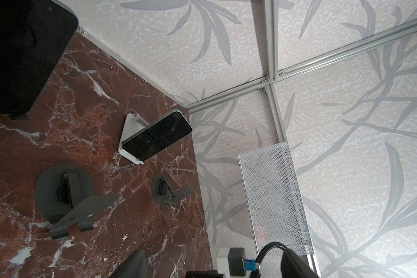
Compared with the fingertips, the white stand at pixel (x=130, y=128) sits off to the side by 7.7 in to the left.
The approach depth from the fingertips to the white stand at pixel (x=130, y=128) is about 13.9 in.
